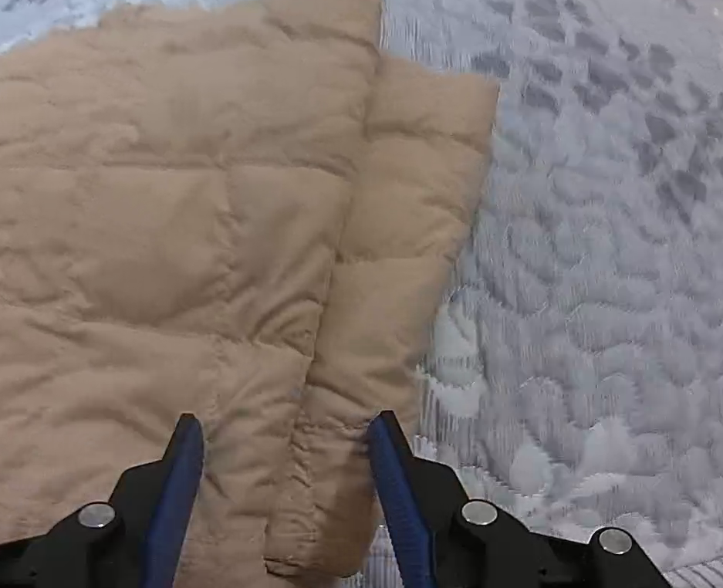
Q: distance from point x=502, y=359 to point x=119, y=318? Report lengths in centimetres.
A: 12.4 centimetres
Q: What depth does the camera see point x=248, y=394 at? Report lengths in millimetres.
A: 116 millimetres
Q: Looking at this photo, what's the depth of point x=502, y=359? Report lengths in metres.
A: 0.159 metres
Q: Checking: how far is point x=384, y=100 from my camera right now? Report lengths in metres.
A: 0.166 metres
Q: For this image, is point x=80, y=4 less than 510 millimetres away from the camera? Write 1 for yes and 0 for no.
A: 1
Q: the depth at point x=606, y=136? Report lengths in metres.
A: 0.206 metres
